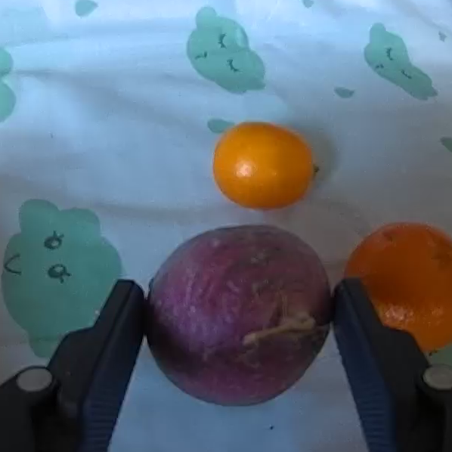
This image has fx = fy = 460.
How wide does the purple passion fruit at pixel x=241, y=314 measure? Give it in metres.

The span of the purple passion fruit at pixel x=241, y=314 from edge to edge is 0.044 metres.

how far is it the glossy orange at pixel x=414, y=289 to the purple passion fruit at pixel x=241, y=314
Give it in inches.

A straight line from the glossy orange at pixel x=414, y=289 to the purple passion fruit at pixel x=241, y=314 would be 2.5 inches long.

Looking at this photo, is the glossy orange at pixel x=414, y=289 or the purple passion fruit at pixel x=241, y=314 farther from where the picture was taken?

Checking the glossy orange at pixel x=414, y=289 against the purple passion fruit at pixel x=241, y=314, the farther from the camera turns out to be the glossy orange.

